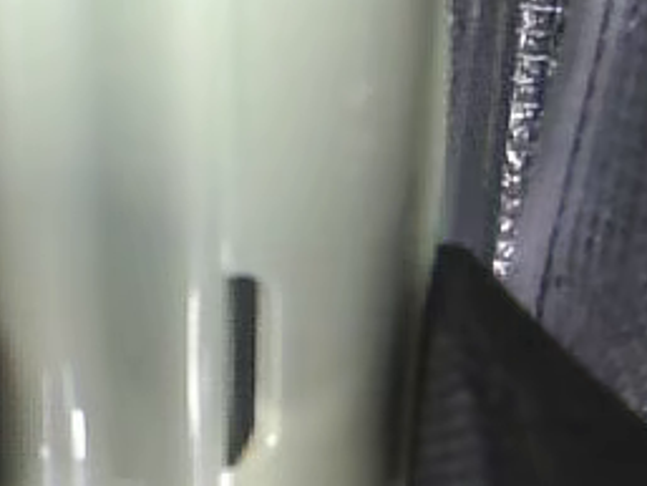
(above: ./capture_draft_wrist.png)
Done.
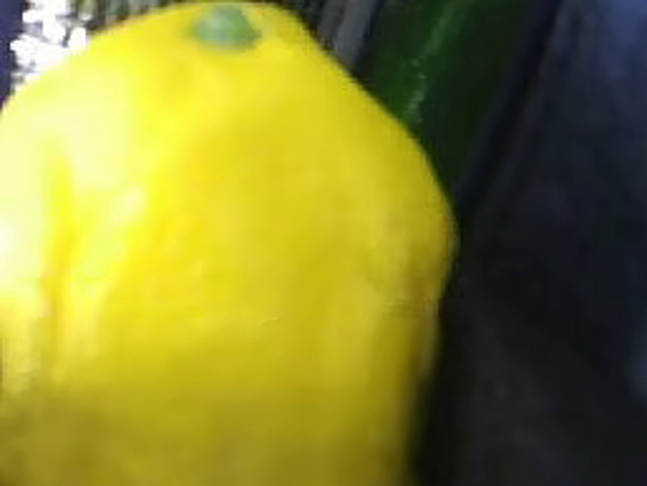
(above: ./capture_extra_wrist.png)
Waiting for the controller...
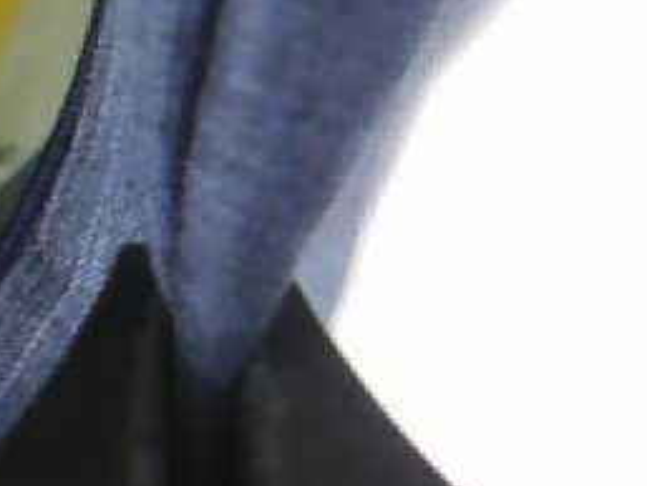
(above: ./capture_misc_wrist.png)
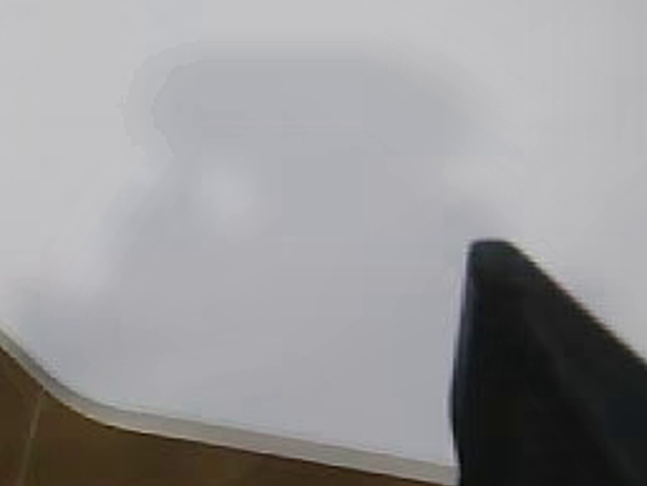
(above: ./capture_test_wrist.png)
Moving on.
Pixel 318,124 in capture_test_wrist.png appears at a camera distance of 403 mm.
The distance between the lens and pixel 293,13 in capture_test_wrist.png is 420 mm.
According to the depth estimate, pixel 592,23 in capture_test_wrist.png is 434 mm from the camera.
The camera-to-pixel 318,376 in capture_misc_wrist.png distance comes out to 94 mm.
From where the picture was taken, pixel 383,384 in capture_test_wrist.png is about 370 mm away.
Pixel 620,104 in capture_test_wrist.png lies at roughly 421 mm from the camera.
